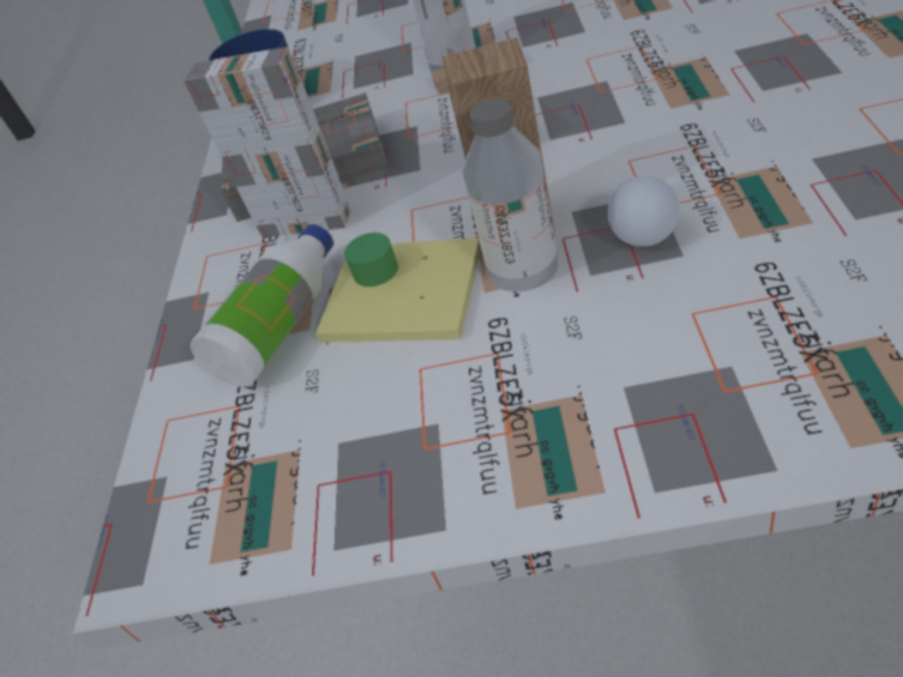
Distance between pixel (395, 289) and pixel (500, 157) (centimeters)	16
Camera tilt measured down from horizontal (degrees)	44
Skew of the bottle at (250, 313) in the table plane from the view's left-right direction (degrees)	66
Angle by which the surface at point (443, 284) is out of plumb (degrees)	90
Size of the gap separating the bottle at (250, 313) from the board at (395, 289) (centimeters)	1
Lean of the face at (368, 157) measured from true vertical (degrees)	0
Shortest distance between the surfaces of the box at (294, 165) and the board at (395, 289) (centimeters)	4
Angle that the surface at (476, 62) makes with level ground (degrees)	0
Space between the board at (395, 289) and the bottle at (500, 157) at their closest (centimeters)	1
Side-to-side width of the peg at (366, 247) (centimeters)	4
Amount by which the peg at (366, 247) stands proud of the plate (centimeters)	3
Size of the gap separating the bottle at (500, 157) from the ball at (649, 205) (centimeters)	5
